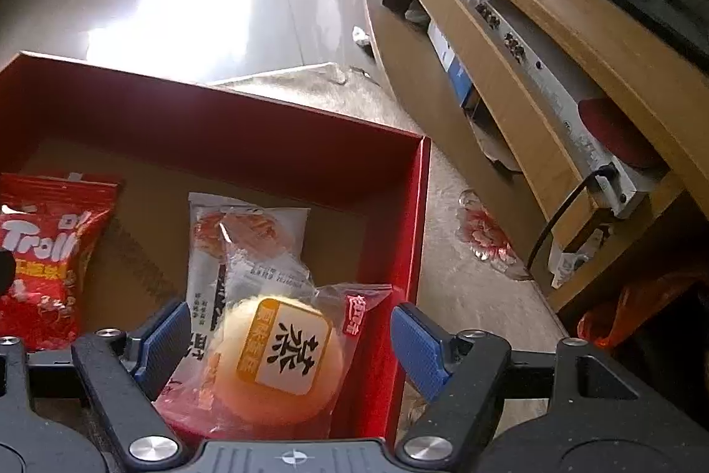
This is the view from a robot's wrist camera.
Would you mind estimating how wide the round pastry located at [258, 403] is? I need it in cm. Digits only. 5
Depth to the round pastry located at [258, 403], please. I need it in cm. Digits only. 17
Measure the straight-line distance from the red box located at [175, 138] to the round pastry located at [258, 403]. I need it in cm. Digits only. 18
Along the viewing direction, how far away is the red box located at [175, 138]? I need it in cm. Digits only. 30
